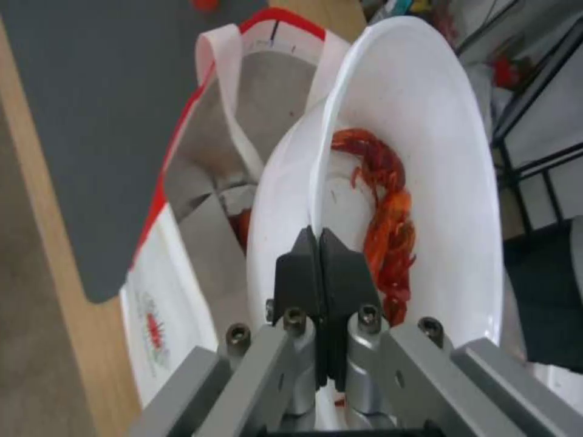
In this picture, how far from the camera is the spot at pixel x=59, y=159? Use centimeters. 37.2 centimeters.
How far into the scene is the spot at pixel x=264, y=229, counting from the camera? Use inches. 6.9 inches.
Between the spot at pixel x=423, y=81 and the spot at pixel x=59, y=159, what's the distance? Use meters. 0.423 meters.
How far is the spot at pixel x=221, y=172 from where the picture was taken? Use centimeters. 37.3 centimeters.
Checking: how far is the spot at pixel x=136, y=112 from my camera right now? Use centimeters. 42.2 centimeters.
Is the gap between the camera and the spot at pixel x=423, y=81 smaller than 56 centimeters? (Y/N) Y.
